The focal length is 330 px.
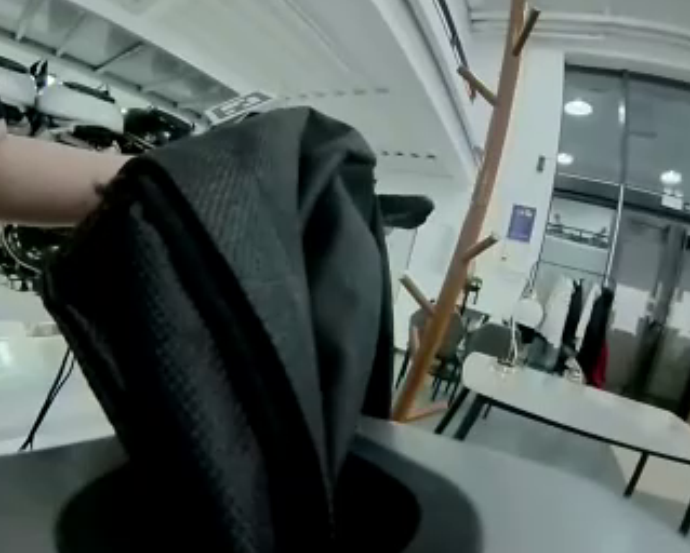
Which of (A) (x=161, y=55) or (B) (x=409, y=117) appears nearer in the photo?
(A) (x=161, y=55)

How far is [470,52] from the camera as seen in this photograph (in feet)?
14.168

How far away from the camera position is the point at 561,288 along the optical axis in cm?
388.1

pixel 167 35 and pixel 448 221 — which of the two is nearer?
pixel 167 35

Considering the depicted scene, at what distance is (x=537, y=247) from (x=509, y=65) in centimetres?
414.4

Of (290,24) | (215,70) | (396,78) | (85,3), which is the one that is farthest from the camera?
(396,78)

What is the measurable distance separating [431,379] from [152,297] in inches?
143.14

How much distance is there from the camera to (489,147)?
54.9 cm

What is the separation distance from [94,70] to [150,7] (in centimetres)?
129.2

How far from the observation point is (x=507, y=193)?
4.228 m

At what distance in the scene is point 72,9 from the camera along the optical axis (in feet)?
1.717

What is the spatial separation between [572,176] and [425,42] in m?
3.246

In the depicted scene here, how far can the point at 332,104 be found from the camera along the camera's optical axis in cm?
341.8

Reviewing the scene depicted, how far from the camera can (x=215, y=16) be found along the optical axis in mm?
1945

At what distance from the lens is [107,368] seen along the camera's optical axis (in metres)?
0.086

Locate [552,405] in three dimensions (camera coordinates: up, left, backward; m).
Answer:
(-0.518, -0.841, -1.212)

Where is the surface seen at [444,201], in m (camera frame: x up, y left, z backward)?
(1.046, -1.440, -4.605)

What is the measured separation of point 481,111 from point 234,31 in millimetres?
3682

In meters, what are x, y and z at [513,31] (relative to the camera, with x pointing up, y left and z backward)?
(0.455, -0.343, -0.510)

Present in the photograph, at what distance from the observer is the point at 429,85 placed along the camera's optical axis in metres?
2.333

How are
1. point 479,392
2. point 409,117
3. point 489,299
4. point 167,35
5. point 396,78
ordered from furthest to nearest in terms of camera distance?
point 489,299, point 409,117, point 396,78, point 479,392, point 167,35

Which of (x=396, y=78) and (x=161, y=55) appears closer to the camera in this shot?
(x=161, y=55)

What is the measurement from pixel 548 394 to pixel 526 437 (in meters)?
1.575
